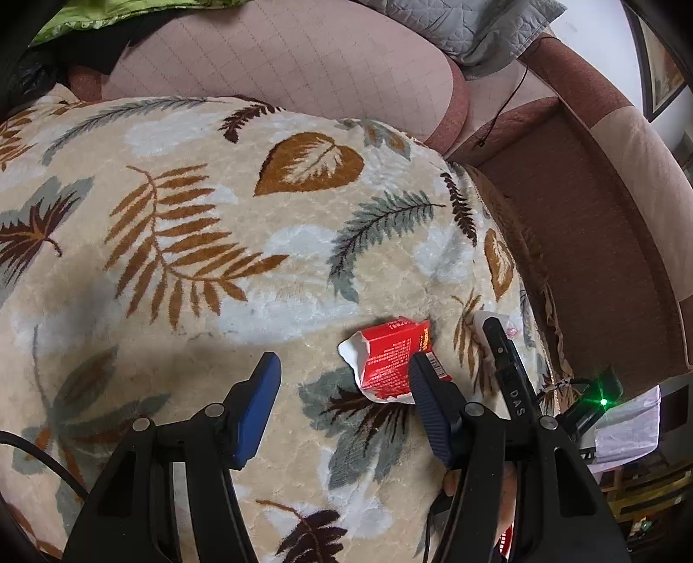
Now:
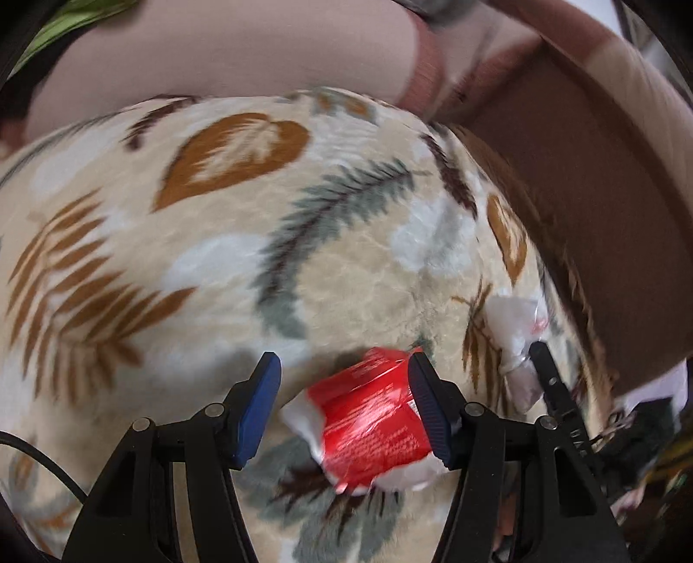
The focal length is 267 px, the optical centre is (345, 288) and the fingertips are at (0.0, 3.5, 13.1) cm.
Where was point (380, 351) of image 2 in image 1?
[403, 317]
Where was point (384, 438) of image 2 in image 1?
[401, 376]
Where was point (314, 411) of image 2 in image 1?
[363, 347]
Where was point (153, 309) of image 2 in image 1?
[257, 264]
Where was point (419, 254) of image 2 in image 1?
[432, 264]
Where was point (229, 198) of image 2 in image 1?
[310, 200]
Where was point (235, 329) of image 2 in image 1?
[316, 287]
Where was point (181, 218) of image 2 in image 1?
[276, 206]
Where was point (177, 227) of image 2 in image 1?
[273, 211]
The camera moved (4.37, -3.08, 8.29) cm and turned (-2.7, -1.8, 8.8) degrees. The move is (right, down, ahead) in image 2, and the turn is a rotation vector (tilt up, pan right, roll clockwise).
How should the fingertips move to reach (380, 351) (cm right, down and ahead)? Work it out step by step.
Match in image 1: (403, 317)
Lens distortion: small
With the camera's turn undone = (403, 317) rotated by (2.7, 1.8, -8.8) degrees = (414, 295)
Shift in y = 295 - 351 = -56 px
Pixels from centre = 295 - 288 = 7 px
Depth = (focal length × move down - pixels from centre × move ahead) / shift = (267 × (-3.08) - 7 × 8.29) / (-56) = (-822.36 - 58.03) / (-56) = -880.39 / (-56) = 15.7 cm
Right of the camera = (x - centre x) × depth / focal length = (380 - 345) × 15.7 / 267 = 2.1 cm
Down from the camera = (y - centre y) × depth / focal length = (351 - 288) × 15.7 / 267 = 3.7 cm
Offset = (right, down, depth) - fingertips = (2.1, 3.7, 15.7) - (0.0, 3.5, 13.1) = (2.1, 0.2, 2.6) cm
Between the fingers? no
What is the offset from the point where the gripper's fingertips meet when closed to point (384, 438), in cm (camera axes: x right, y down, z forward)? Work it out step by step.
Match in image 1: (401, 376)
Lens distortion: too large to triangulate
Estimated depth ≈ 13.6 cm
Right of the camera ≈ 2.3 cm
Down from the camera ≈ 8.7 cm
Offset = (right, down, depth) - fingertips = (2.3, 8.7, 13.6) - (0.0, 3.5, 13.1) = (2.3, 5.2, 0.5) cm
Between the fingers? no
